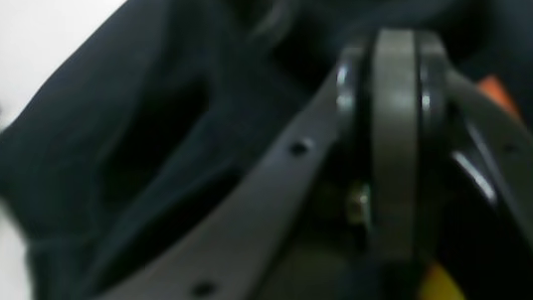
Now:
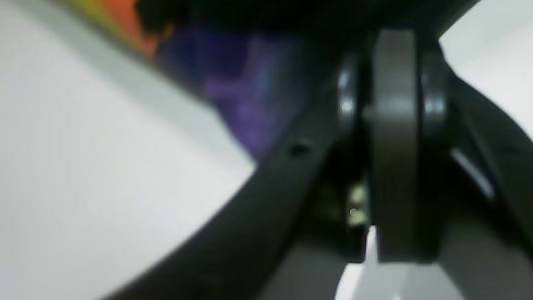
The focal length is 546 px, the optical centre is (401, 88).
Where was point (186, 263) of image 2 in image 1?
on the gripper
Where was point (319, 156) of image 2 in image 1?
on the gripper
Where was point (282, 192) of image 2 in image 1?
on the gripper
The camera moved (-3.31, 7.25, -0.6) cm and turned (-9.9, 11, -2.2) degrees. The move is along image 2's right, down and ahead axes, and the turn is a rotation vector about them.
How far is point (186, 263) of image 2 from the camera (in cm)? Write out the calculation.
Match in image 1: it moves with the camera, so can't triangulate
Depth ≈ 6.2 cm
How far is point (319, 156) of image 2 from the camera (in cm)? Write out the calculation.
Match in image 1: it moves with the camera, so can't triangulate
Depth ≈ 8.3 cm
